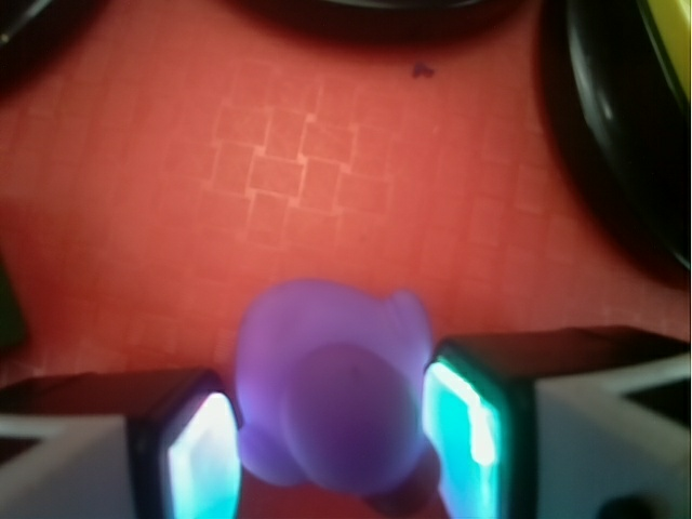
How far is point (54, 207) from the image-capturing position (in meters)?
0.064

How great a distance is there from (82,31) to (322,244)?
0.065 m

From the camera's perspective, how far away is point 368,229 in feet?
0.217

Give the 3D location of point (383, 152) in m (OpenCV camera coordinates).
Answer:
(0.010, -0.021, 0.067)

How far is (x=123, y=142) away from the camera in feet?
0.213

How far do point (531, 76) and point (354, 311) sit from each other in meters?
0.060

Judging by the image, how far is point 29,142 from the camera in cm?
6.4

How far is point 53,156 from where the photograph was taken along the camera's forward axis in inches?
2.52

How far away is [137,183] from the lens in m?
0.065

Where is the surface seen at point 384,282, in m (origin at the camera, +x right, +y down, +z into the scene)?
(0.010, 0.003, 0.066)

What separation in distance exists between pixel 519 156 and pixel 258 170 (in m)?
0.051

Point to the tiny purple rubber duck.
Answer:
(329,395)

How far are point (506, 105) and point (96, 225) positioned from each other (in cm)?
8.2

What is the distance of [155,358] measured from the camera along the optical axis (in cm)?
6.3

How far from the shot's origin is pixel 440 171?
0.221 feet
